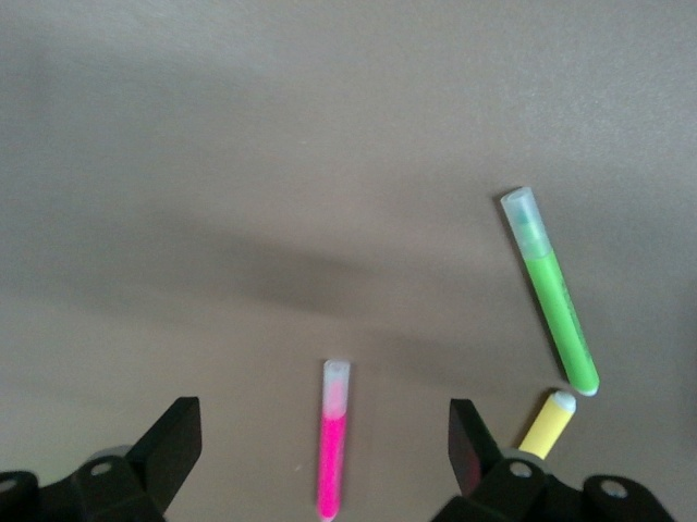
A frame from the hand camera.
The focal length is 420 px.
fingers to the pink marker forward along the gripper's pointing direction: 10 centimetres.
